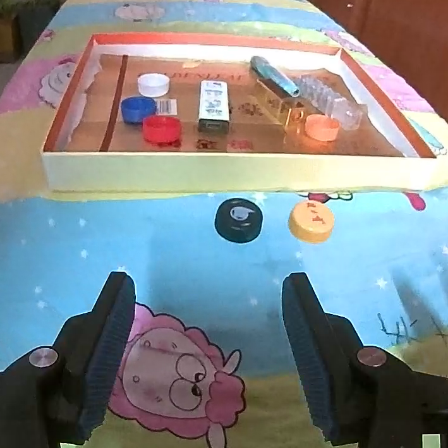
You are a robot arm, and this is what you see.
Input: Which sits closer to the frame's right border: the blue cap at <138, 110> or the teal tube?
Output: the teal tube
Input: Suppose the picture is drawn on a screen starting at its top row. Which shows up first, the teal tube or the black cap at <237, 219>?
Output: the teal tube
